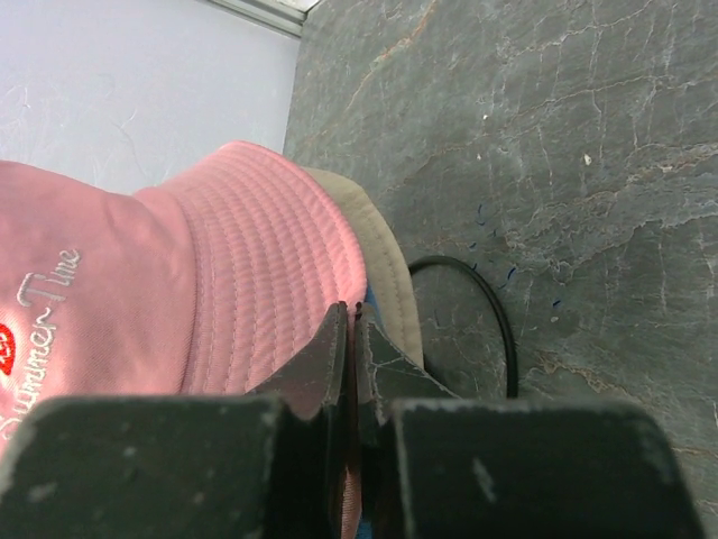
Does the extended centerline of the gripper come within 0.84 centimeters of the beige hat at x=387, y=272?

no

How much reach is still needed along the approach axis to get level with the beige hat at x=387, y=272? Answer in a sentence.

In the gripper's forward direction, the gap from the tips to the beige hat at x=387, y=272 measures 3.4 centimeters.

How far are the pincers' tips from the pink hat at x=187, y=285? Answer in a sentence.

The distance separating the pink hat at x=187, y=285 from the fingertips is 6.3 centimeters.

